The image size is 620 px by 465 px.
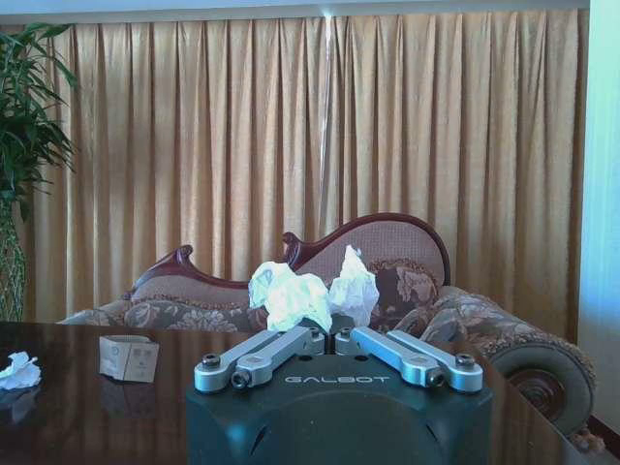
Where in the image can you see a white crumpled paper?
[298, 291]

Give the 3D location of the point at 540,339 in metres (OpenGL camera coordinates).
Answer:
(0.651, -0.291, -1.046)

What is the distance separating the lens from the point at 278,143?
2.509m

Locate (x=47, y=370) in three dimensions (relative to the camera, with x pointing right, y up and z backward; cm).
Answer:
(-40.8, -21.5, -59.3)

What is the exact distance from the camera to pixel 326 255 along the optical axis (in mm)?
1954

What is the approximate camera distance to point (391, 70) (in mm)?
2472

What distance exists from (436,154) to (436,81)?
47.1 cm

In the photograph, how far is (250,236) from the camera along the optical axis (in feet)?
8.325

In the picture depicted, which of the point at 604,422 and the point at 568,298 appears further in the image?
the point at 568,298

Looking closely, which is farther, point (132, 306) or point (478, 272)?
point (478, 272)

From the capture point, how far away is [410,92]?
2472 millimetres

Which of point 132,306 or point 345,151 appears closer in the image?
point 132,306

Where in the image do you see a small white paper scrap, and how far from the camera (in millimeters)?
(16, 370), 522 millimeters

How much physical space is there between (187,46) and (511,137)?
2209mm

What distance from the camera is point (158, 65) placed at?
2555 millimetres

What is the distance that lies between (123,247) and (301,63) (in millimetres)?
1754

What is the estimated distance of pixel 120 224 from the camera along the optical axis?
2641mm

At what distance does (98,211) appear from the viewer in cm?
261.1

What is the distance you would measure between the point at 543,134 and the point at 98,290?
3154mm
